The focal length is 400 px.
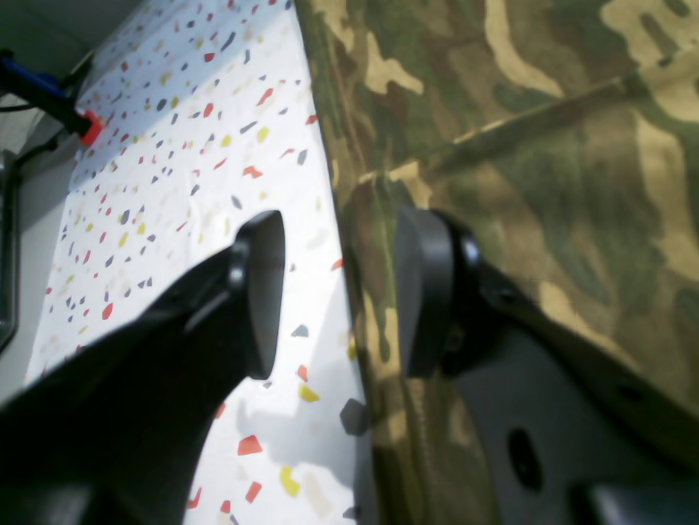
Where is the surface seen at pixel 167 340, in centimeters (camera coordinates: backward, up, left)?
(-7.2, -1.4, 3.3)

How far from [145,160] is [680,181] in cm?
37.0

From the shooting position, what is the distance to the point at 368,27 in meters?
0.230

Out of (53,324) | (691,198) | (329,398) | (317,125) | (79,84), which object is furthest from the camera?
(79,84)

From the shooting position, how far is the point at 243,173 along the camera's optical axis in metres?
0.257

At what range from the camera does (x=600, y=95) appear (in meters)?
0.139

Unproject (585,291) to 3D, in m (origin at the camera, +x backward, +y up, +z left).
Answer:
(-0.123, -0.009, -0.074)

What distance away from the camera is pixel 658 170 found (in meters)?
0.121

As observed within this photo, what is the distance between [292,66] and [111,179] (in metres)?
0.227

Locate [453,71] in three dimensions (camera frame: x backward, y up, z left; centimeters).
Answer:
(-18.3, 8.8, -4.8)

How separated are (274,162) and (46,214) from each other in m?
0.371

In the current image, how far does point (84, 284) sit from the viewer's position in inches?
13.34

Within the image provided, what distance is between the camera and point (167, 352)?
7.1 cm

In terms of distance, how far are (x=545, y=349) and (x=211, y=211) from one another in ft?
0.783

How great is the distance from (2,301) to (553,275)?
1.763 feet

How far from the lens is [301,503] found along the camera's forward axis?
6.25 inches

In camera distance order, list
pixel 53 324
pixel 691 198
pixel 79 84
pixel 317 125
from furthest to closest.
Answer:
pixel 79 84 → pixel 53 324 → pixel 317 125 → pixel 691 198

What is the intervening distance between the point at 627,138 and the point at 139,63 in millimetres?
475

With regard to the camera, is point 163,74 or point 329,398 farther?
point 163,74

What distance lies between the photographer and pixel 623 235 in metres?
0.122

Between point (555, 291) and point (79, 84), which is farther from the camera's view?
point (79, 84)

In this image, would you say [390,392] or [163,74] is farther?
[163,74]

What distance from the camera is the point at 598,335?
117mm
